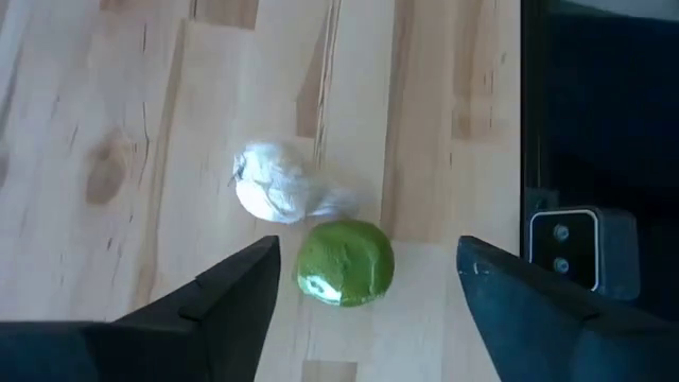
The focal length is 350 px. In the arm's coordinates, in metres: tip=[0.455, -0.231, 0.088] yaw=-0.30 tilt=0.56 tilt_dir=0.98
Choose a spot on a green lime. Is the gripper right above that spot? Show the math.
Green lime: pixel (345, 258)
Going straight down, the gripper lands at: (344, 256)
Gap right in the picture: about 0.000 m
Gap up in the picture: about -0.001 m
Picture right, in the arm's axes = (cos(yaw), sin(yaw)) = (cos(-0.30), sin(-0.30)) = (0.955, -0.296)
Picture up, in the arm's axes = (-sin(yaw), cos(yaw)) = (0.296, 0.955)
Move = gap right * picture right + gap up * picture up = 0.000 * (0.955, -0.296) + (-0.001) * (0.296, 0.955) = (0.000, -0.001) m
New position = tip + move = (0.455, -0.231) + (0.000, -0.001) = (0.455, -0.232) m
Distance to move = sqrt(0.000^2 + (-0.001)^2) = 0.001 m
Lined up (within 0.02 m)? 0.001 < 0.02, so yes
